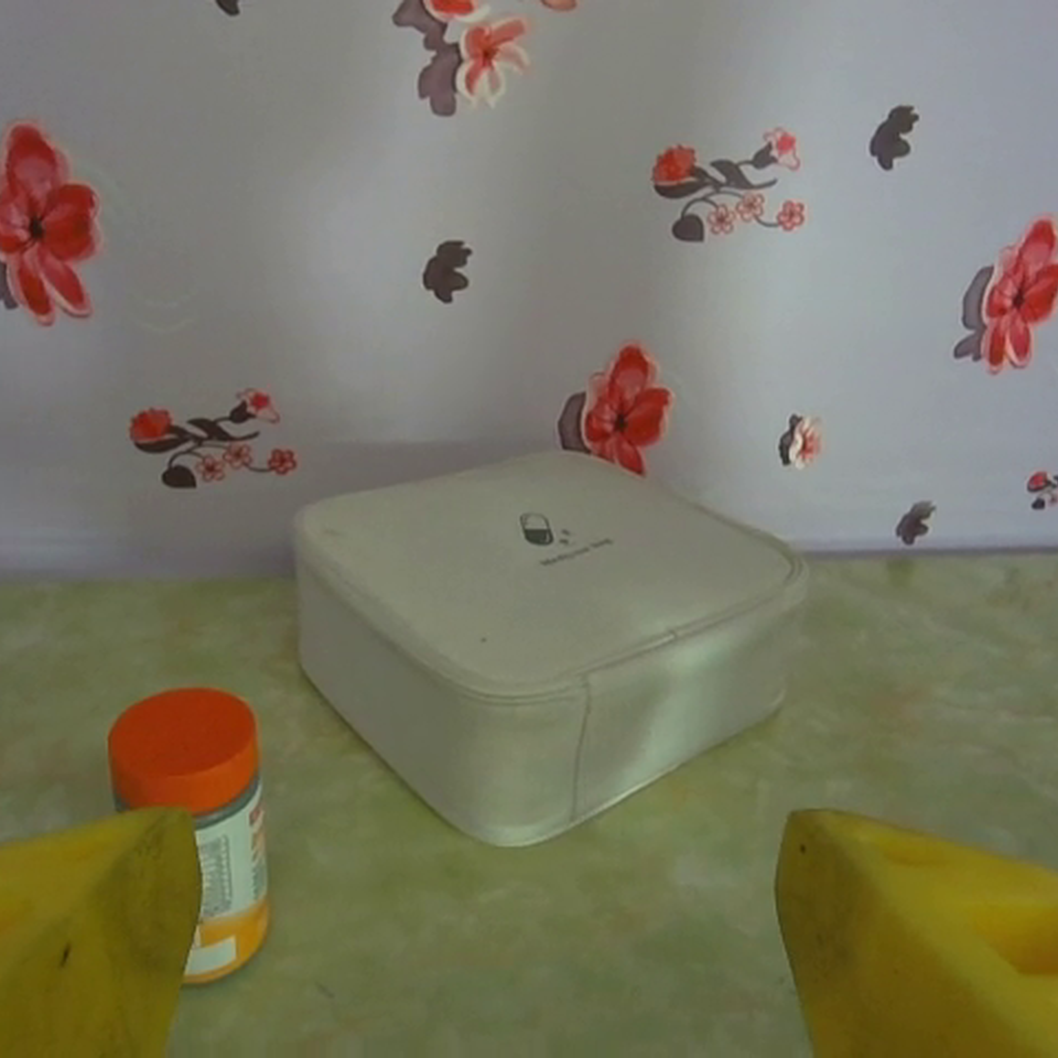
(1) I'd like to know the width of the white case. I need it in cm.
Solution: 27.9 cm
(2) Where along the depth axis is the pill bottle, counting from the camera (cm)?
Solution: 30.3 cm
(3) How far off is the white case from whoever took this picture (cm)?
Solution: 41.2 cm
